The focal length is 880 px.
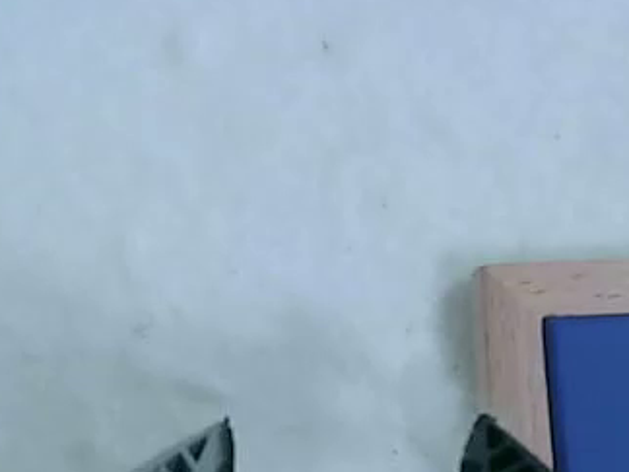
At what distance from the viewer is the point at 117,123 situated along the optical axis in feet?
0.497

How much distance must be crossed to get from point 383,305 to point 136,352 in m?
0.042

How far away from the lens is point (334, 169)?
0.153 metres

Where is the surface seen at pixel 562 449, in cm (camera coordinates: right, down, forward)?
(3.9, 3.3, 13.9)

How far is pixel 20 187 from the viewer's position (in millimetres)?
149

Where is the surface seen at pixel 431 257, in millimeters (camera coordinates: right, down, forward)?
(20, 4, 152)

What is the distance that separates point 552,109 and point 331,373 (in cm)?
6.0

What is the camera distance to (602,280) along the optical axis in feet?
0.488

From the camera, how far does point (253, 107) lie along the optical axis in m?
0.154

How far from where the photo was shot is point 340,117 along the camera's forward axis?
0.508 ft

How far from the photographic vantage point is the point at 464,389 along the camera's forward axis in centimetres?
14.8

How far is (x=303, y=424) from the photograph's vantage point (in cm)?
14.6

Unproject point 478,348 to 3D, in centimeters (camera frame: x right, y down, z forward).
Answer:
(2.7, 1.9, 14.8)

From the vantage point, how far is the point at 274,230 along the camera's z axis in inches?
5.93

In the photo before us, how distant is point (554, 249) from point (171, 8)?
7.8cm

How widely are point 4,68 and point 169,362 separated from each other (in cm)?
5.8

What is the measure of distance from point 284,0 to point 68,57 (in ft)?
0.127

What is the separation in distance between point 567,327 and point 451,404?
0.023 metres
